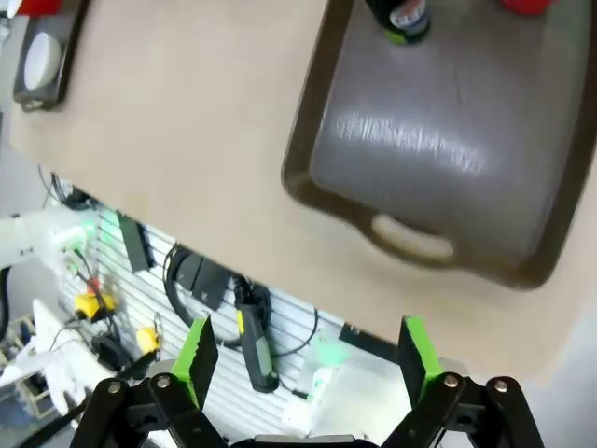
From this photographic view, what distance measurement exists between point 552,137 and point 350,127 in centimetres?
20.5

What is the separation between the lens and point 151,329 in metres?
0.71

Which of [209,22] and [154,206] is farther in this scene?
[154,206]

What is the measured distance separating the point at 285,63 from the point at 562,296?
391 millimetres

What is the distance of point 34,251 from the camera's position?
622 mm

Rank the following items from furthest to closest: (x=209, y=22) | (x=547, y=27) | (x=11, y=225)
(x=11, y=225) > (x=209, y=22) > (x=547, y=27)

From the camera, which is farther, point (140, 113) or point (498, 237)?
point (140, 113)

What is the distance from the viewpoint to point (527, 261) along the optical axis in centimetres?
28.4

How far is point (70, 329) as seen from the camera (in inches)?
31.62

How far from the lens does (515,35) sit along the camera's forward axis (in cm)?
24.3

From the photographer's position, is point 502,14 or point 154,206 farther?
point 154,206

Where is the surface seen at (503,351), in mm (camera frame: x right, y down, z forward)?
(221, 132, 312)

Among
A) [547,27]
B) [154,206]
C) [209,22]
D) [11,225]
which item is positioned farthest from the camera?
[11,225]

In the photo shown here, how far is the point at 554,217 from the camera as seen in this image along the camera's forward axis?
26.3cm

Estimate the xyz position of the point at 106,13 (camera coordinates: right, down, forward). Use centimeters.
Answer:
(-34.2, -38.0, 43.2)

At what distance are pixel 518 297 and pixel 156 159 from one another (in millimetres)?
479

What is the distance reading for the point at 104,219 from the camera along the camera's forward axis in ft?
2.35

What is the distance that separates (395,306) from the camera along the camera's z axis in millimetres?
350

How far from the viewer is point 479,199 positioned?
29.3 cm

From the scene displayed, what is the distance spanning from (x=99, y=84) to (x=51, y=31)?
289 mm

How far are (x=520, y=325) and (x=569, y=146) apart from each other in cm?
19.1

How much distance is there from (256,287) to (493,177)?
0.42 m

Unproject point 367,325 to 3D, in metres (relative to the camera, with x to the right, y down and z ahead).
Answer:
(0.072, 0.105, 0.366)
